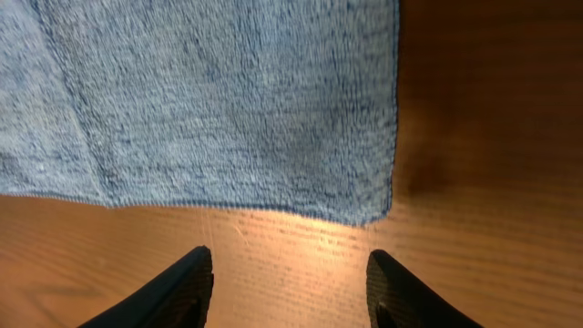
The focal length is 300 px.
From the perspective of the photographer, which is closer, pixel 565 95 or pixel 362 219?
pixel 565 95

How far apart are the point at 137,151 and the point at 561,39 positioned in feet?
0.54

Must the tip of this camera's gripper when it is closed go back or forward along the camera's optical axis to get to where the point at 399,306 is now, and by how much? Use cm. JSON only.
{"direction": "back", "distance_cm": 2.6}

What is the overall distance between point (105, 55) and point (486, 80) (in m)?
0.15

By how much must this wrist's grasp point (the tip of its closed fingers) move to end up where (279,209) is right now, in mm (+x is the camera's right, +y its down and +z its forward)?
(-4, -15, 35)

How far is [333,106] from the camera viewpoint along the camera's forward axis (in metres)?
0.10

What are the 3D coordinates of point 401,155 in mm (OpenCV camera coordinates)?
(39, -3, 103)

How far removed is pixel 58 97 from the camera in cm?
15.1

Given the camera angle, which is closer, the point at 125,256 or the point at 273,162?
the point at 273,162

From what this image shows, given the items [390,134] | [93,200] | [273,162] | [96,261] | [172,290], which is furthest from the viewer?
[96,261]

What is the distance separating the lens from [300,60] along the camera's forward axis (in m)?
0.10

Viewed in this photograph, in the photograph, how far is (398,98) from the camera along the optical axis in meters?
0.10

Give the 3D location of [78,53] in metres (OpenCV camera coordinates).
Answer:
(-0.097, -0.051, 0.135)

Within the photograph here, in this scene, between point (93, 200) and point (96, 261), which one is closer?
point (93, 200)

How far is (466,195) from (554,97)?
0.04 m

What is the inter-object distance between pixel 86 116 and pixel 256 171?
95mm

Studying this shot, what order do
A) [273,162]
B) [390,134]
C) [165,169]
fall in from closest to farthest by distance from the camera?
[390,134]
[273,162]
[165,169]

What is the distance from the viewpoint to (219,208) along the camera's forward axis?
141 millimetres

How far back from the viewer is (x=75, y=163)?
0.544 feet

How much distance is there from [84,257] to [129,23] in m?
0.17

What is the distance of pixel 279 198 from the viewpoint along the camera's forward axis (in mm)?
128

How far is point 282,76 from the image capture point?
0.11 meters

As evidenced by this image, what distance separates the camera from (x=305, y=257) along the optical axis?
0.14 metres

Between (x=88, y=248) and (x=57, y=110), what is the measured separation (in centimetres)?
9.5

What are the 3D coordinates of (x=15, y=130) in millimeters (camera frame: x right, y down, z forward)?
(-162, -19, 173)

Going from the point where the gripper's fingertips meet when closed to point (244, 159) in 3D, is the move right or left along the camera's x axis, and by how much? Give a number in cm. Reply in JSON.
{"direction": "left", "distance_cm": 1.9}

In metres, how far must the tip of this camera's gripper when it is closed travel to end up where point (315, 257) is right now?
0.04
